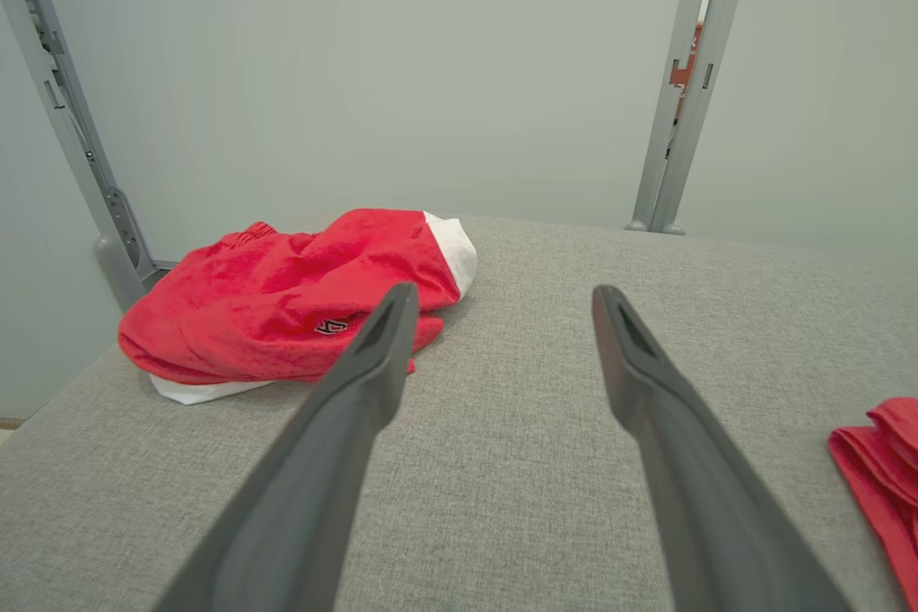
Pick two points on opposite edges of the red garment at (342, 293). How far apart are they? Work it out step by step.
Real size ≈ 20.7 cm
Opposite edges: (121, 322), (470, 277)
Size in the image = √((470 − 121)² + (322 − 277)²) = 352 px
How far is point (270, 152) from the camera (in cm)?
75.7
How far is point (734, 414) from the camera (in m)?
0.24
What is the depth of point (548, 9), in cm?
61.9
